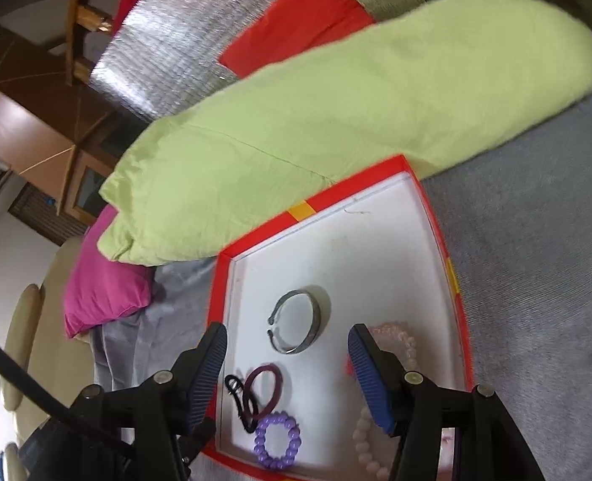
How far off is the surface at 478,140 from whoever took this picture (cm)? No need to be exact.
Roughly 18cm

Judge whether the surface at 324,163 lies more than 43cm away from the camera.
No

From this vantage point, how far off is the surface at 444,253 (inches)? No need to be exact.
Roughly 6in

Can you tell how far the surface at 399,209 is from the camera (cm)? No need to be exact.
Roughly 22cm

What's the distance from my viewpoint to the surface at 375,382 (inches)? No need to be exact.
Roughly 3in

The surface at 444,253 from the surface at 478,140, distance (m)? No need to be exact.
Roughly 0.12m

